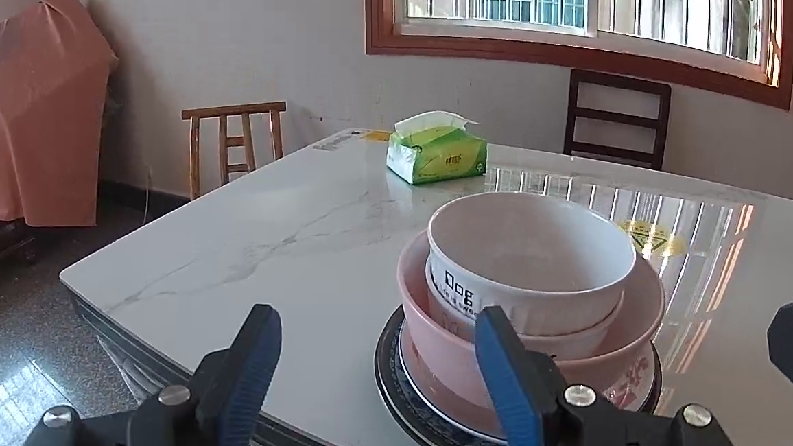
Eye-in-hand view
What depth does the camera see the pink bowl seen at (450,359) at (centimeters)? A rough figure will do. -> 18 cm.
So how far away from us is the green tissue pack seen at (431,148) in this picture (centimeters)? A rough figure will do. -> 60 cm.
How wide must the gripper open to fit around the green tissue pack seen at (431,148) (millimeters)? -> 104 mm.
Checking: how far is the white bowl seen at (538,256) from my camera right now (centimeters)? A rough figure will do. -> 24 cm.
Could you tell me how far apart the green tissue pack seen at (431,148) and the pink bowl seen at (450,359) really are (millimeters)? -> 450 mm.
